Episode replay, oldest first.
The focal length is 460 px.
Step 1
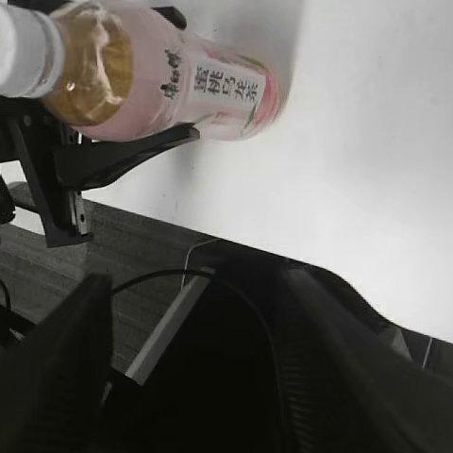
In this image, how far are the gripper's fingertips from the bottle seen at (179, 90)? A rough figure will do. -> Close to 11 centimeters.
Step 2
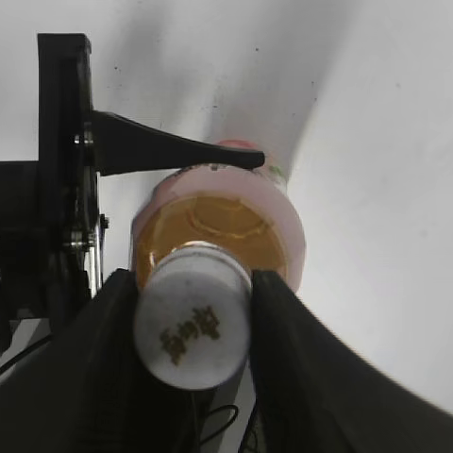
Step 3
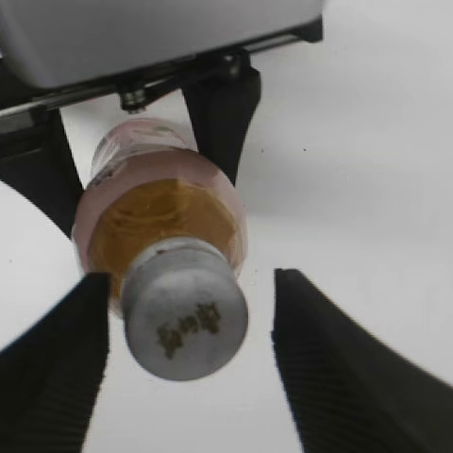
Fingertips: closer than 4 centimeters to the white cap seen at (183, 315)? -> yep
